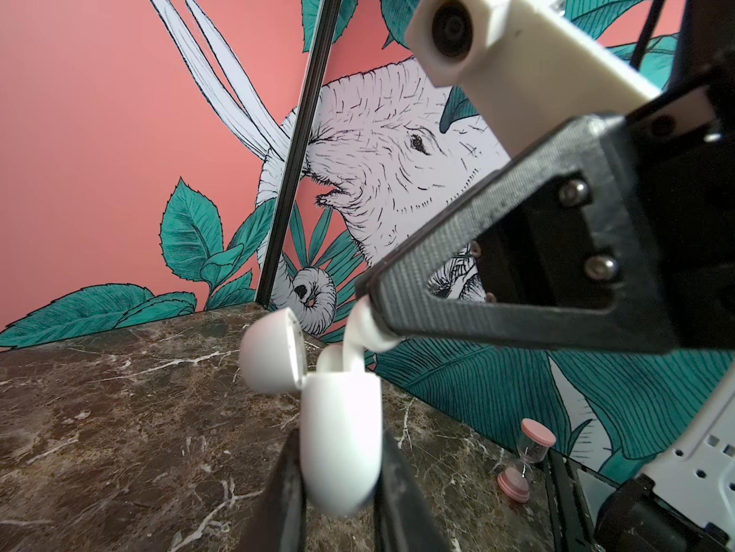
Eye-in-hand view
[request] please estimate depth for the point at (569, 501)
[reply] 51.7 cm
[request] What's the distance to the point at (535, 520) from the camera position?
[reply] 46.0 cm
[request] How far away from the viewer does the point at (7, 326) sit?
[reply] 41.1 cm
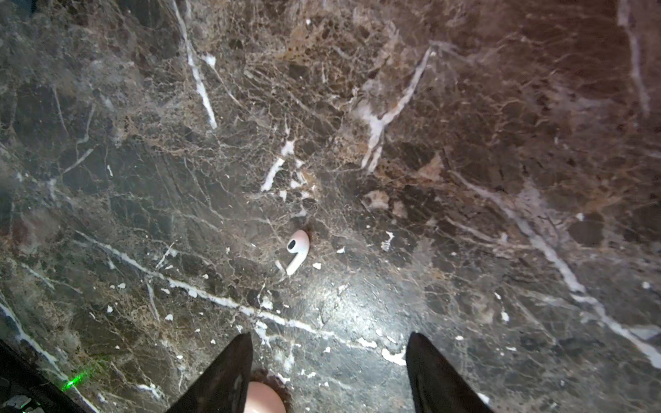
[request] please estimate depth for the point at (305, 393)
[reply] 18.0 cm
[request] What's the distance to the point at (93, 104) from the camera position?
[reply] 18.8 cm
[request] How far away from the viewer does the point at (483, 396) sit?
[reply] 14.9 cm
